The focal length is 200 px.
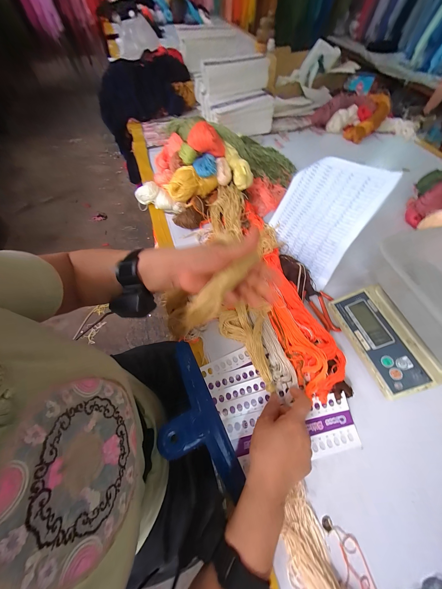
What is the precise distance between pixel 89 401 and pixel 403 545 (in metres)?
0.485

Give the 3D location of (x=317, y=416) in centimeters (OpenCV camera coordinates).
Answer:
(17.0, 21.6, 35.5)

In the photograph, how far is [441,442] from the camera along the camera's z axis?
14.01 inches

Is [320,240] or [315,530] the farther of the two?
[320,240]

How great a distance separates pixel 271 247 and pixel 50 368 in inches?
18.09

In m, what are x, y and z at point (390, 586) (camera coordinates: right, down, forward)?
(0.229, 0.394, 0.271)

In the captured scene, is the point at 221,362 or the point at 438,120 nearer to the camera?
the point at 221,362

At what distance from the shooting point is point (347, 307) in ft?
1.400

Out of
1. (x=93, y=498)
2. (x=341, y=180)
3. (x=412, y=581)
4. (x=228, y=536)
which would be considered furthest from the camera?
(x=341, y=180)

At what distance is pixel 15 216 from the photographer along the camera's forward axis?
131.6 centimetres

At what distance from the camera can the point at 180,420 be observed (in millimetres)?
341

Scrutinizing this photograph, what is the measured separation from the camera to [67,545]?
0.157 metres

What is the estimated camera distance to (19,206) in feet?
4.358

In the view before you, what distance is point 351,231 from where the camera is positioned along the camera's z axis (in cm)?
42.1

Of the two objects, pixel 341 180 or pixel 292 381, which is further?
pixel 341 180

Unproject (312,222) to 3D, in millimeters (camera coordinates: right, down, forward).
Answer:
(216, -171, 474)

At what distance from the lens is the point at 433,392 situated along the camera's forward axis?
1.294 feet

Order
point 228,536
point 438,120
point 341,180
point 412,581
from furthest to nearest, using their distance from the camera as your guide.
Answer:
point 438,120 > point 341,180 > point 412,581 > point 228,536

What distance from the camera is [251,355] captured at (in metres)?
0.395

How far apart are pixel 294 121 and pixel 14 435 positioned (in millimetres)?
1255

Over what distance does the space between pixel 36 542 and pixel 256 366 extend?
1.018 ft

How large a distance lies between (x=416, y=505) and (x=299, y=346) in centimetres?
28.4

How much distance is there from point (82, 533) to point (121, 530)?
0.041 metres
